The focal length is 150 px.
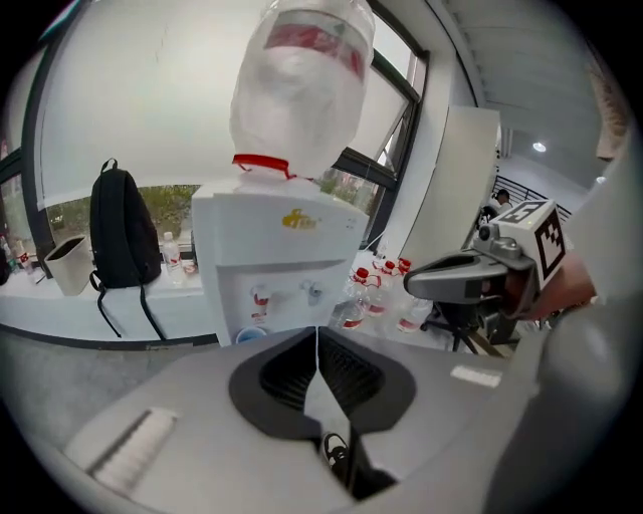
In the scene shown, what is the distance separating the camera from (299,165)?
0.811ft

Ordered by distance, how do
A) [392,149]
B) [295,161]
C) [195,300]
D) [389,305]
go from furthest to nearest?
[392,149] > [389,305] > [195,300] > [295,161]

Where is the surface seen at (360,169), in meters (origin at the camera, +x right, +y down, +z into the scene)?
(0.288, -0.606, 0.964)

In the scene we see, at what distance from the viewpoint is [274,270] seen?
0.26 metres

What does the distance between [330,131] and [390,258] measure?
1314mm

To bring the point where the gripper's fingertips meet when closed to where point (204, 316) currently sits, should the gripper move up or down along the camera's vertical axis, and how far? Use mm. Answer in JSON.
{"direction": "down", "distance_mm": 218}

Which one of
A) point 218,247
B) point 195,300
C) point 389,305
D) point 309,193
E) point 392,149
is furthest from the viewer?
point 392,149

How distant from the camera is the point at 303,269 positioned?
29.2cm

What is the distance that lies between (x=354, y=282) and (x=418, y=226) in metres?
0.80

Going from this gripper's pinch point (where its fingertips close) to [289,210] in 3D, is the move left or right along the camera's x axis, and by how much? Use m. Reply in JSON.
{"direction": "left", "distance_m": 0.051}

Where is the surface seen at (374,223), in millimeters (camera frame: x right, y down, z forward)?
(555, -321, 1461)

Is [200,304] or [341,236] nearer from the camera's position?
[341,236]

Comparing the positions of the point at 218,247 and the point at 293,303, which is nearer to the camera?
the point at 218,247

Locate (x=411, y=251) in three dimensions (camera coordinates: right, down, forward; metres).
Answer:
(0.789, -0.031, 1.180)

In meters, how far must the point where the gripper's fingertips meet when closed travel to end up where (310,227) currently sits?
0.17

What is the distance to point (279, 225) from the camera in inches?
8.57

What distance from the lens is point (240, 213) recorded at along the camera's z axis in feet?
0.60

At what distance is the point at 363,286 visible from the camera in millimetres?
793

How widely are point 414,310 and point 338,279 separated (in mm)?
791

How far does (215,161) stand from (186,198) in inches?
10.40

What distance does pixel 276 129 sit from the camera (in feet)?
0.60

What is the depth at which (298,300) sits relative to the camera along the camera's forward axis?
1.103 feet

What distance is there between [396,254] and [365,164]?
31.93 inches

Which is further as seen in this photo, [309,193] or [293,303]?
[293,303]

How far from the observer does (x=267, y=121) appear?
0.573 ft

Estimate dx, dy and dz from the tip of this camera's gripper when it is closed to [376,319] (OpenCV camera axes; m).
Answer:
(0.402, 0.413, 0.893)

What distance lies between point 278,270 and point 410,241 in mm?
1262
